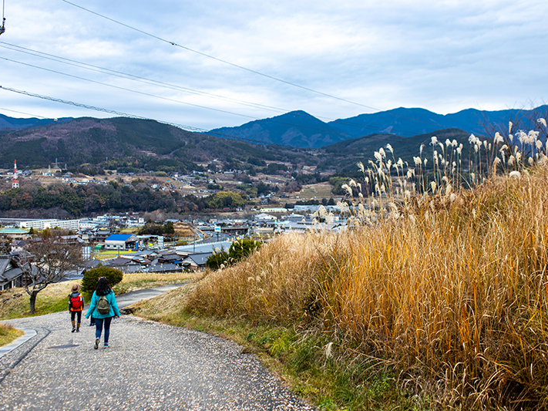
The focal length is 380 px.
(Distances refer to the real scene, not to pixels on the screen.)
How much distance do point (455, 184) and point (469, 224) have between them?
6.06ft

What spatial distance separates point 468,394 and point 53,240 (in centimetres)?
3299

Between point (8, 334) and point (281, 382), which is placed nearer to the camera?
point (281, 382)

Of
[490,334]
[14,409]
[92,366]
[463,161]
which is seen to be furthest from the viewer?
[463,161]

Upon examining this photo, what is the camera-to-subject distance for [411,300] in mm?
3880

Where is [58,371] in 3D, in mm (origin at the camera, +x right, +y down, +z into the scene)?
(-3073, 2370, 5465)

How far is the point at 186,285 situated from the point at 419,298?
12.1 meters

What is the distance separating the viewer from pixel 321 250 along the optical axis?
6583 millimetres

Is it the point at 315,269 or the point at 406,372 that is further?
the point at 315,269

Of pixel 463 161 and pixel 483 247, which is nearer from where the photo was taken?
pixel 483 247

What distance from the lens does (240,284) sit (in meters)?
8.69

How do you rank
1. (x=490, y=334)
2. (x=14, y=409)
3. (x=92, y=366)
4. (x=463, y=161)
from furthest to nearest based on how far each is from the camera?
(x=463, y=161)
(x=92, y=366)
(x=14, y=409)
(x=490, y=334)

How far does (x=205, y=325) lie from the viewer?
8.51 metres

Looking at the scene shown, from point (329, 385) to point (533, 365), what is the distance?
1.96m

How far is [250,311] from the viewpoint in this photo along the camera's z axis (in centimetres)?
762

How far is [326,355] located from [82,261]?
3132cm

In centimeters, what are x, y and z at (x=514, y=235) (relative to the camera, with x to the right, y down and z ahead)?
(238, 30, 380)

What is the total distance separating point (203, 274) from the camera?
1493cm

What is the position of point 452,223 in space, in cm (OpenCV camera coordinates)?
(240, 24, 514)

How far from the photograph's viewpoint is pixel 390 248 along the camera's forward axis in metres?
4.75

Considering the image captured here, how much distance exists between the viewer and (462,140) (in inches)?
1869

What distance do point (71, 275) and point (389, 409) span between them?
178 feet

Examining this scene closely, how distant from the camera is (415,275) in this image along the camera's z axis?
406cm
